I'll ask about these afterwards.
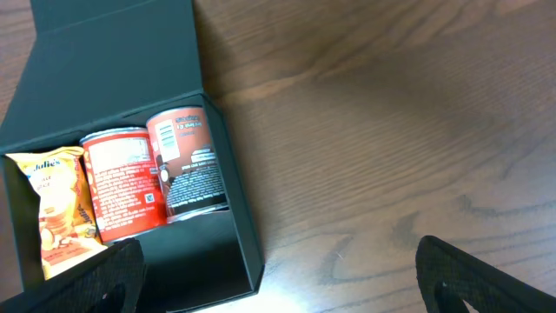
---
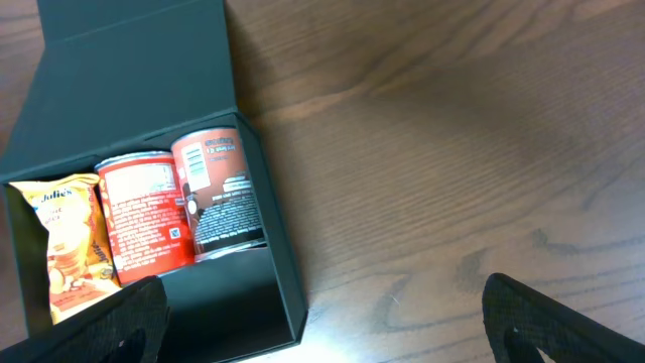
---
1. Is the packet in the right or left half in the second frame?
Left.
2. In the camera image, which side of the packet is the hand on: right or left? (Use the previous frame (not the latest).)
Right.
